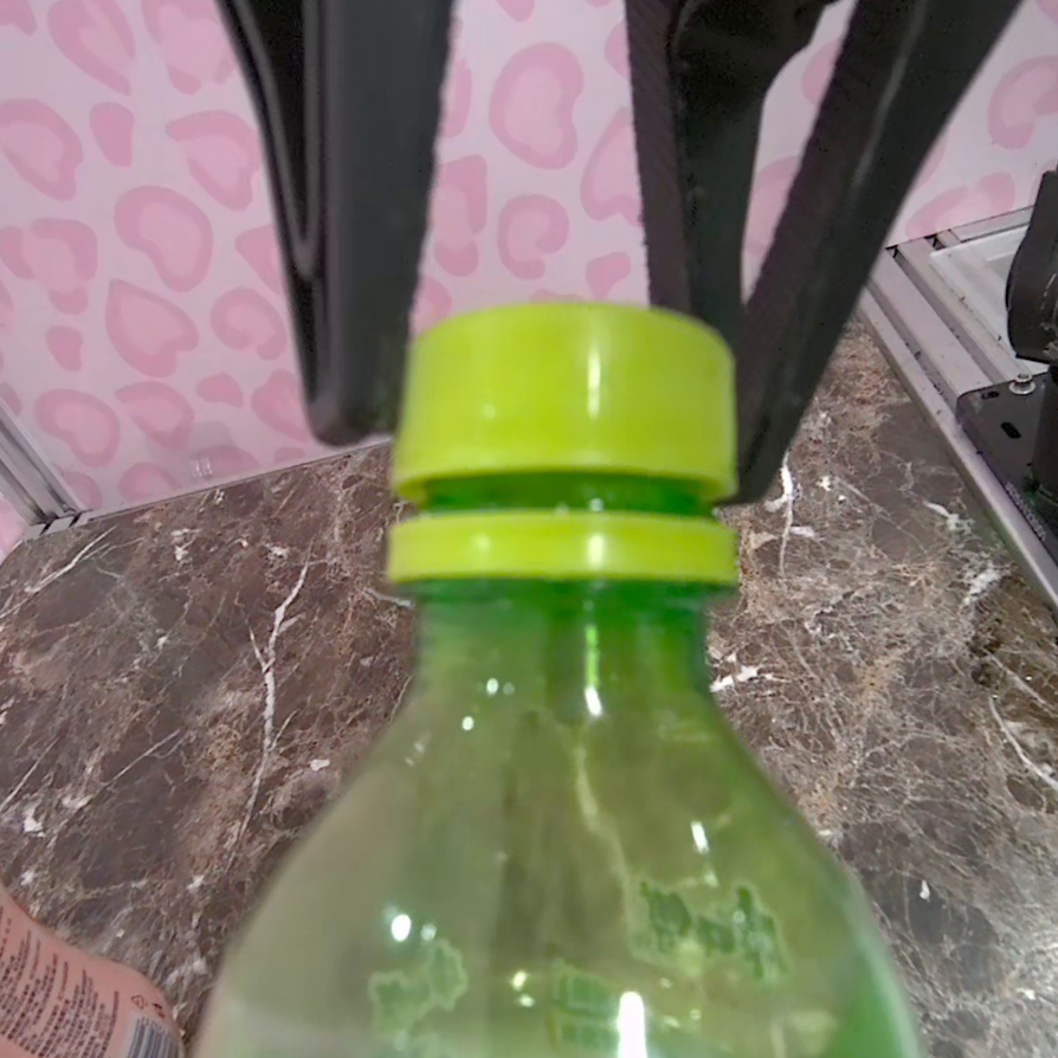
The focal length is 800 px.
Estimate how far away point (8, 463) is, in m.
0.705
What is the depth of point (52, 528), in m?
0.715
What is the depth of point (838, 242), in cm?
7.8
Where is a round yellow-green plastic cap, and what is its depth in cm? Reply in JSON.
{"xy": [536, 386], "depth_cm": 5.7}
